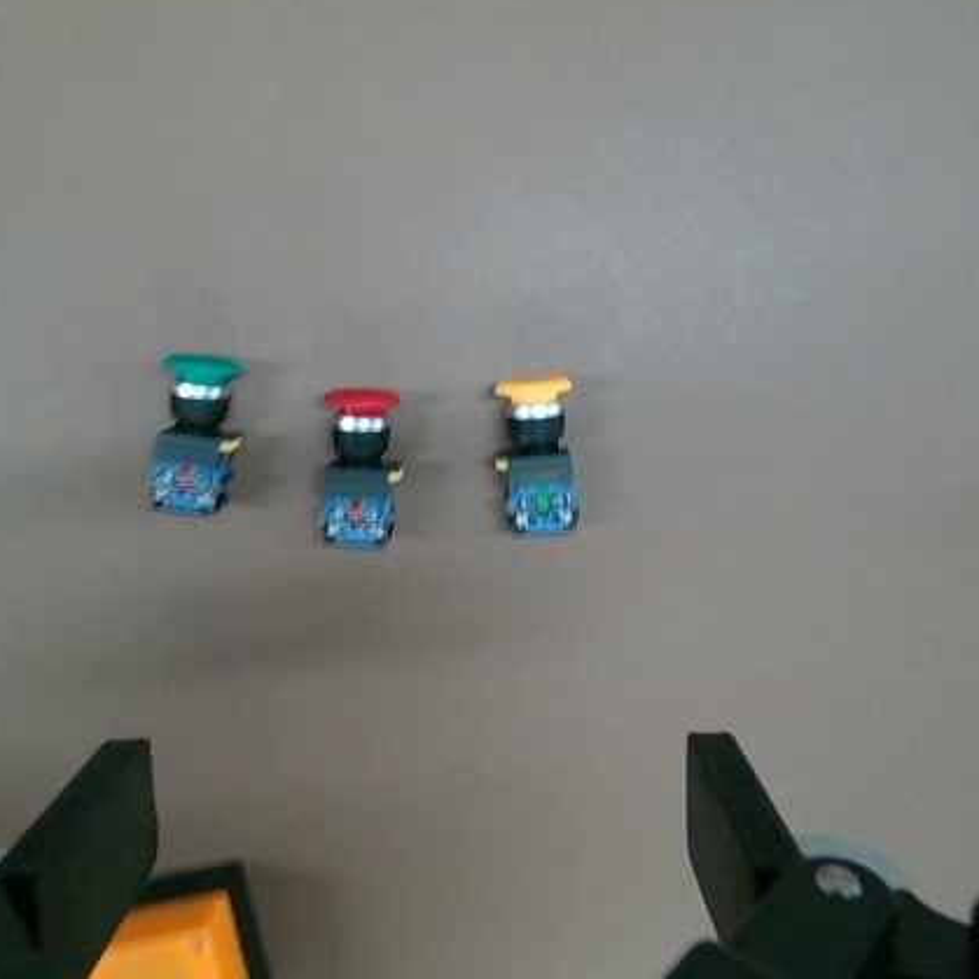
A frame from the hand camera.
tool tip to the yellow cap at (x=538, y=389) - 29.3 cm
